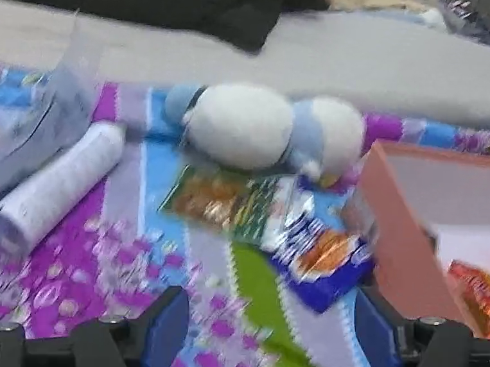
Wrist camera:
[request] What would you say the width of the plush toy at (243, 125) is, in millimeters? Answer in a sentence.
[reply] The span of the plush toy at (243, 125) from edge to edge is 106 millimeters.
